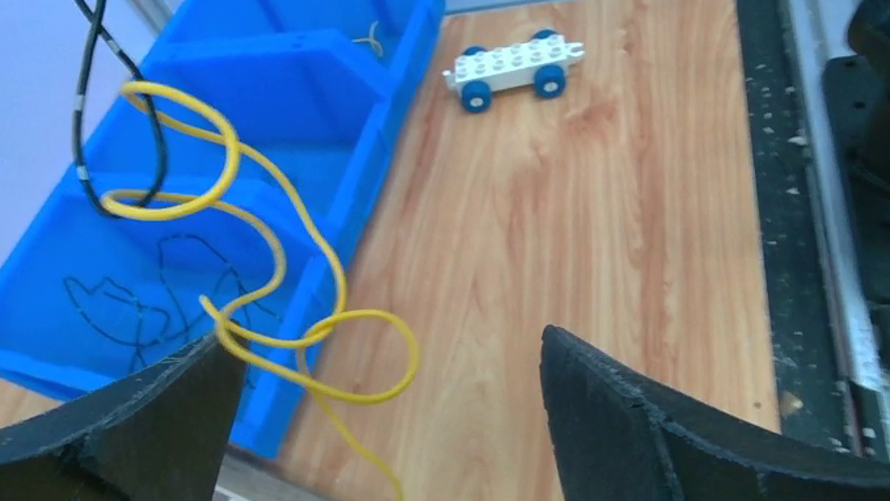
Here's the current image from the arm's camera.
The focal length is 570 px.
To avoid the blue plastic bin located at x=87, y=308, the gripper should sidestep right.
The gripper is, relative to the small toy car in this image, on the left.
